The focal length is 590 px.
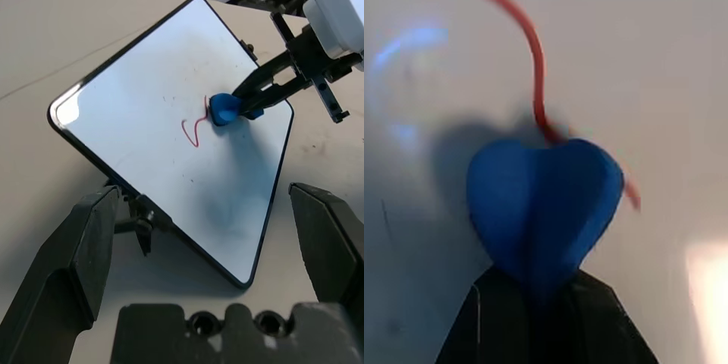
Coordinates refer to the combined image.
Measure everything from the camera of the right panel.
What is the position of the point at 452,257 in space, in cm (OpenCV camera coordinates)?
(-2.2, 1.8, 13.6)

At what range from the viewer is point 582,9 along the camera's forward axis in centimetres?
13.5

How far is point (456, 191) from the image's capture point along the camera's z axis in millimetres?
135

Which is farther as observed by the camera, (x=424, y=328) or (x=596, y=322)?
(x=424, y=328)

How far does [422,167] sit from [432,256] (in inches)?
0.82

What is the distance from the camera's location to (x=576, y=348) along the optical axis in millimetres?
92

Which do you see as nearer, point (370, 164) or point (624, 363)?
point (624, 363)

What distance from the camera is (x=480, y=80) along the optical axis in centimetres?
13.2

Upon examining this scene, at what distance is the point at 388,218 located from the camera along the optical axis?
133 millimetres

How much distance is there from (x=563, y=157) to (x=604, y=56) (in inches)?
1.16

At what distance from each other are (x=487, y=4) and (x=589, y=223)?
0.178 feet

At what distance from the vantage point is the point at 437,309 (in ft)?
0.447

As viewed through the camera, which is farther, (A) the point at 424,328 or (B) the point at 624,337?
(A) the point at 424,328

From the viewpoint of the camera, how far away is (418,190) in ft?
0.437

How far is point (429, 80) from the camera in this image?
0.131 meters

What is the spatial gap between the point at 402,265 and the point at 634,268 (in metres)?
0.054

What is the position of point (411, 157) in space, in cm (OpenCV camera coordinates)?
(-3.0, -0.5, 13.2)
